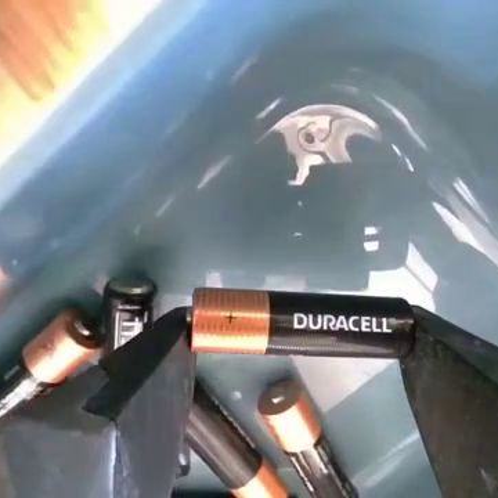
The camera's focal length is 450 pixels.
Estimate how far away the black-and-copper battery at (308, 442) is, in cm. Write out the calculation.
Real size ≈ 1.3 cm
Opposite edges: (286, 454), (324, 434)
Apparent size = √((324 - 286)² + (454 - 434)²) = 43 px
Depth = focal length · real size / apparent size = 450 · 1.3 / 43 = 13.6 cm
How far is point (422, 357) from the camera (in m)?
0.090
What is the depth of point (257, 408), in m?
0.130
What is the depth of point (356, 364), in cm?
13.3
